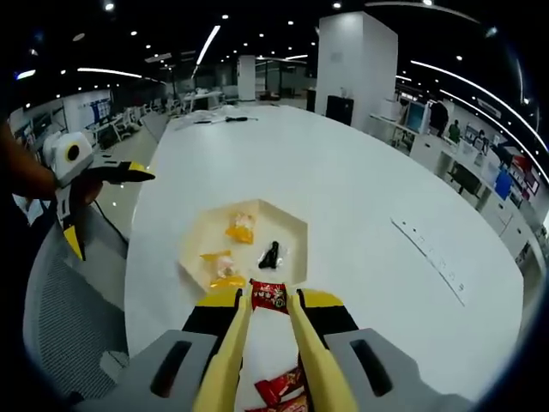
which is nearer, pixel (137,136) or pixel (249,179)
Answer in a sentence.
I'd say pixel (249,179).
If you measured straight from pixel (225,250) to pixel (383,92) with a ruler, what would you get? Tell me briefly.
Straight line: 325.7 centimetres.
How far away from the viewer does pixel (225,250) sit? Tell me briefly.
Maybe 29.7 centimetres.
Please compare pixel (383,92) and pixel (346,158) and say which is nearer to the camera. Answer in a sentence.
The closer one is pixel (346,158).
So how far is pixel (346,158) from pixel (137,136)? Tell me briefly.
~601.8 centimetres
